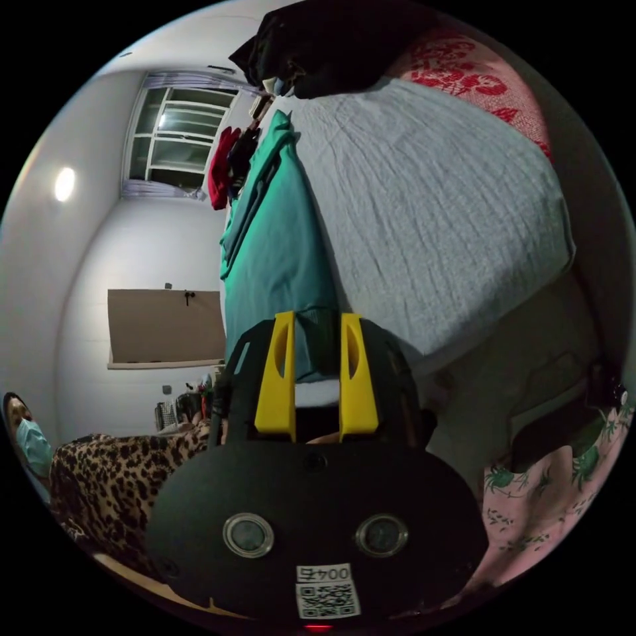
- Checking: how far is point x=189, y=198 from my camera right now?
1: 285.2 centimetres
2: 416.5 centimetres
3: 195.3 centimetres
- 1
- Which of these is closer to the viewer: point x=212, y=182 or point x=324, y=278?
1: point x=212, y=182
2: point x=324, y=278
- 2
- Could you check which is nearer to the camera, point x=155, y=346 or point x=465, y=378?
1: point x=465, y=378
2: point x=155, y=346
- 1
- How far from the camera would you say point x=185, y=371 is?
1: 40.6 centimetres
2: 87.1 centimetres
3: 401.2 centimetres
4: 186.9 centimetres
- 4
- Measure how far point x=354, y=421 and point x=324, y=278 are from each other.
1: 9.0 centimetres
2: 13.8 centimetres
3: 5.9 centimetres
- 2
- Let me know the depth of point x=354, y=421.
1: 6.2 centimetres
2: 10.7 centimetres
3: 18.5 centimetres
- 1
- How far is point x=212, y=182 from point x=155, y=346?
1: 203.3 centimetres
2: 104.3 centimetres
- 1
- Could you tell me how far apart point x=189, y=198 and point x=465, y=378 really are?
1: 500.7 centimetres
2: 224.6 centimetres
3: 335.4 centimetres
- 1
